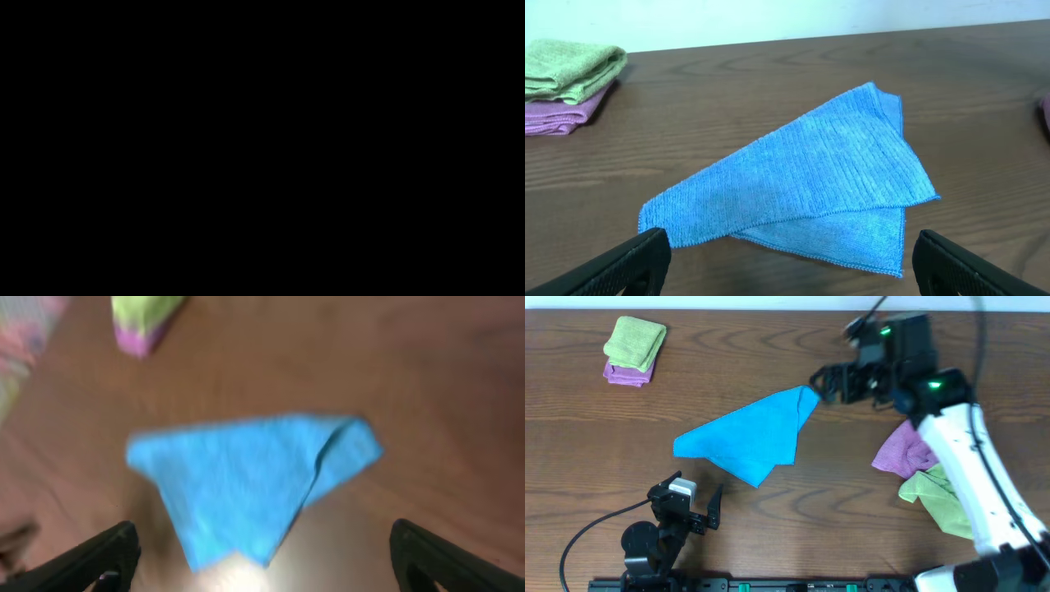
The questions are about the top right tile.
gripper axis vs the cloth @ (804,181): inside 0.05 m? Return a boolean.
false
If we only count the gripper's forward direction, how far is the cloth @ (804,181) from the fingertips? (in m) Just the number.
0.180
